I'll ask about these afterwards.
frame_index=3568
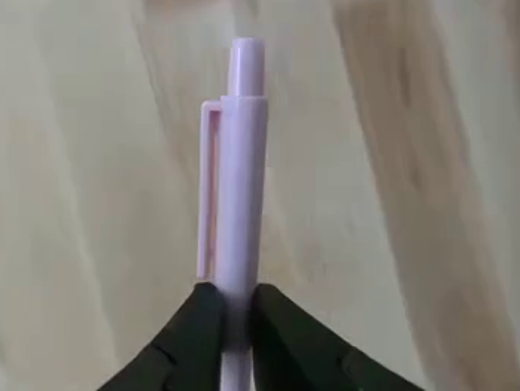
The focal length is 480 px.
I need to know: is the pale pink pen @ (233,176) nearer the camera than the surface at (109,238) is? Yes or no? Yes.
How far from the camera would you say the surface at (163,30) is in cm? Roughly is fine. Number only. 22
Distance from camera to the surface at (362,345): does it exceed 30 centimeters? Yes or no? No.
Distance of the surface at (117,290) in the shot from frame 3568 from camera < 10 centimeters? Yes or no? No.
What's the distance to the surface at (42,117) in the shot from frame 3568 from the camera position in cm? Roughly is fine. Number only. 22
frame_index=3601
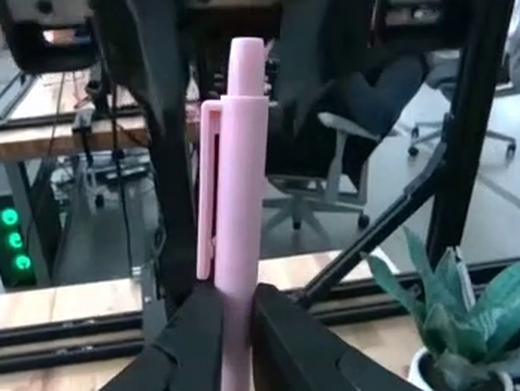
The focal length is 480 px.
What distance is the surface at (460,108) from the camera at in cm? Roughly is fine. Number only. 61
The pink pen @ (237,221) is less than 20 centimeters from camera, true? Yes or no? Yes.
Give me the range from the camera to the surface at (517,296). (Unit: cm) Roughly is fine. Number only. 51
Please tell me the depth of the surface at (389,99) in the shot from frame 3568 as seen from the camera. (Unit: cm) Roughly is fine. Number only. 23
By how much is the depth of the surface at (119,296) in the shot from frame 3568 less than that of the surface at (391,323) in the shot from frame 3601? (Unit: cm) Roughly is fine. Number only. 51
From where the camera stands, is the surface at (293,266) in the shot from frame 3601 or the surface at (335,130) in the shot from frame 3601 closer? surface at (293,266) in the shot from frame 3601
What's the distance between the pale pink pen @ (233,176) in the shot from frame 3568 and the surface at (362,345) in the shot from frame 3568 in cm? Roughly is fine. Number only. 15
